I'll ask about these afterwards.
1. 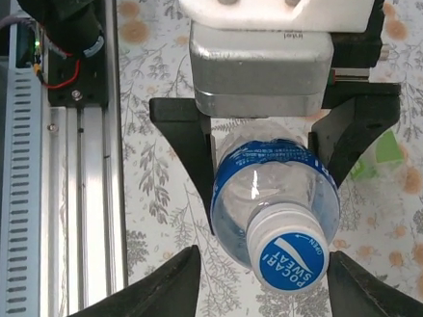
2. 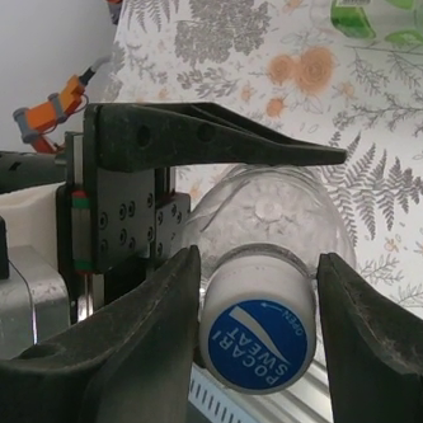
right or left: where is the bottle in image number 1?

Right.

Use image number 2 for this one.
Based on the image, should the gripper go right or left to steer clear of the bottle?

Left.

